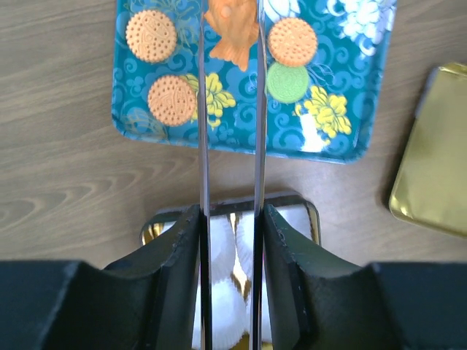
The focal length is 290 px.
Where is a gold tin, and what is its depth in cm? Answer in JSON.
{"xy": [428, 195], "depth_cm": 32.9}
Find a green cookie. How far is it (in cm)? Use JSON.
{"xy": [287, 83], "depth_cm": 28.7}
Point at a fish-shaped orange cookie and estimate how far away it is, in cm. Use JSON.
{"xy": [230, 17], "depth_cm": 13.8}
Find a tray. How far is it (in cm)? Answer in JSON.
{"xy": [326, 127], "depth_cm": 30.6}
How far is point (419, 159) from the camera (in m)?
0.321
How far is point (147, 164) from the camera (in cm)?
30.4
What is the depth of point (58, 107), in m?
0.289
